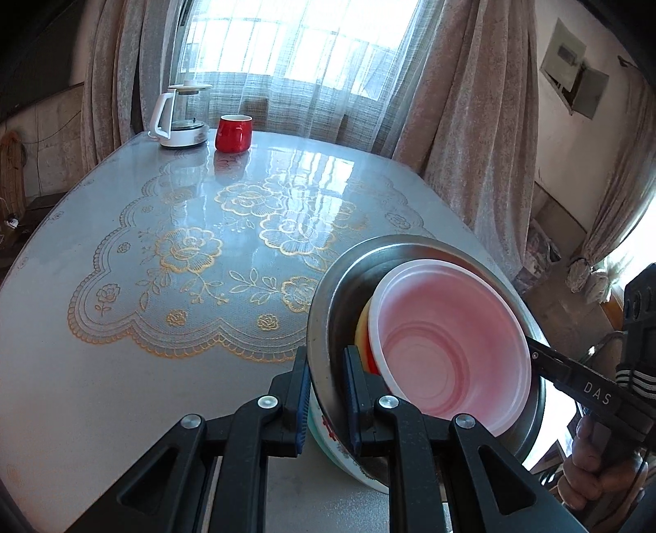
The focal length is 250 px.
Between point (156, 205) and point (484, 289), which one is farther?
point (156, 205)

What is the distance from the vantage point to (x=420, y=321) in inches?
6.43

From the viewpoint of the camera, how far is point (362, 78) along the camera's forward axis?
78.7cm

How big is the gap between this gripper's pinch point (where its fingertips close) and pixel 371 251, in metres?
0.068

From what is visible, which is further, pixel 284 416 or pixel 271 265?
pixel 271 265

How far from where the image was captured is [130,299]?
204 mm

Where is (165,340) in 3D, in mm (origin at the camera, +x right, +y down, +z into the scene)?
(-146, 49, 192)

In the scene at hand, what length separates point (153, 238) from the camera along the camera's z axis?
269 millimetres

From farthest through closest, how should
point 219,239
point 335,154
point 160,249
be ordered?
point 335,154, point 219,239, point 160,249

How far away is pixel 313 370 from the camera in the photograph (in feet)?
0.330

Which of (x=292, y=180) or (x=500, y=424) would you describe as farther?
(x=292, y=180)

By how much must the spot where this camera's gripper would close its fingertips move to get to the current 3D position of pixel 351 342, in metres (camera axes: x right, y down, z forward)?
(0.014, -0.004, 0.004)

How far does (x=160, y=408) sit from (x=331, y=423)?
0.511 feet

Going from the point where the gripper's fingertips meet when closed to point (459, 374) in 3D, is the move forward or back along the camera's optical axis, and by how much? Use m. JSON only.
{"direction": "forward", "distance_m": 0.021}

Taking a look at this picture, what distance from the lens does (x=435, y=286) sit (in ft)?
0.510

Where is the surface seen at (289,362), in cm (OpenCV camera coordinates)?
(-3.3, 6.8, 21.9)

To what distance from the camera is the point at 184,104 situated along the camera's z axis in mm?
404

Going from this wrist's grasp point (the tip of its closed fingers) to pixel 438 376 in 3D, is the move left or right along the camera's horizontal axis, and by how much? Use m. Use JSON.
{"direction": "right", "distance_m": 0.079}

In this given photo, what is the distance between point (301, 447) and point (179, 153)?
63.4 cm

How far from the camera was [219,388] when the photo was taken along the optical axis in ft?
0.597

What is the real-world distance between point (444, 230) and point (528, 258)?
169.9cm

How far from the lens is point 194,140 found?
0.476 meters

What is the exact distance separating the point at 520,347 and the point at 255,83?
3.762 feet

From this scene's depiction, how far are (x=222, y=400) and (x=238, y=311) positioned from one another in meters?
0.092

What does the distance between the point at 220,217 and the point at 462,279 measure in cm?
31.9

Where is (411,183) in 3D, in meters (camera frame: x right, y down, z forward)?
(0.261, -0.314, 0.691)

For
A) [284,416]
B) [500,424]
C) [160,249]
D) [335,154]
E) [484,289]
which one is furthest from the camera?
[335,154]
